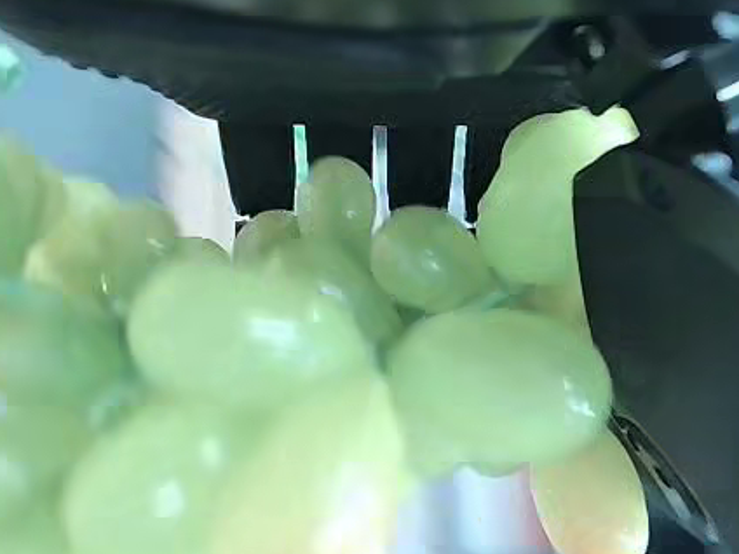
Input: The surface at 675,323 is how far from the camera? Give it in cm.
Output: 6.3 cm
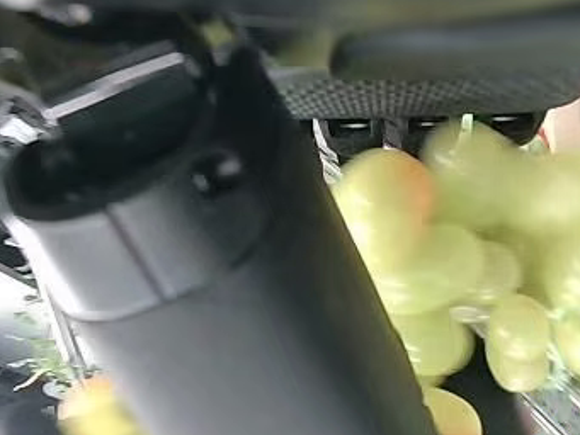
Input: The surface at 376,422 is how far from the camera? Give it in cm.
Output: 7.0 cm
